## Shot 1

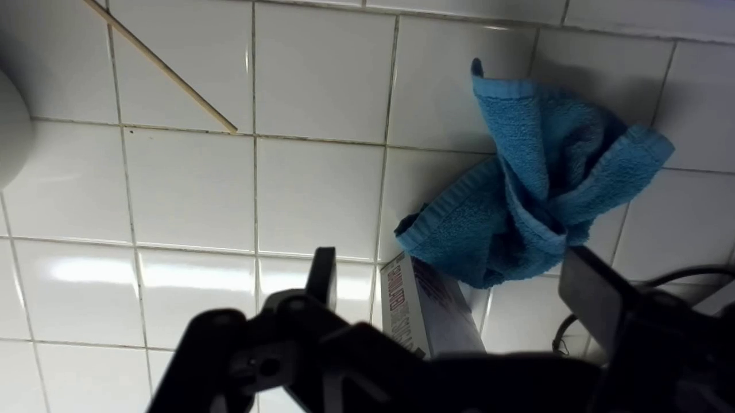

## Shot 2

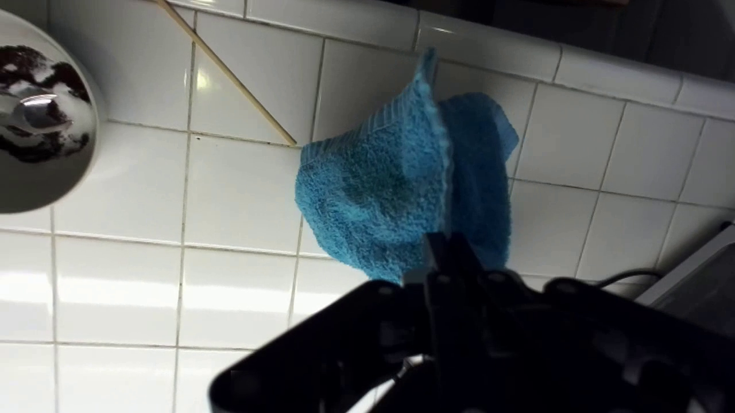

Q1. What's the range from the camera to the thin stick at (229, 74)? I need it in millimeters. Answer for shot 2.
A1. 380mm

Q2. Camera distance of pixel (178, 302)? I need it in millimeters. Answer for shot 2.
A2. 428mm

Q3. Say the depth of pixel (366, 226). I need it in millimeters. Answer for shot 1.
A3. 384mm

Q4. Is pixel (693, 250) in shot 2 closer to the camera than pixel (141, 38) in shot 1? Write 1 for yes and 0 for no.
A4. 0

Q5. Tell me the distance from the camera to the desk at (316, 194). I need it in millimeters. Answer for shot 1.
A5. 374mm

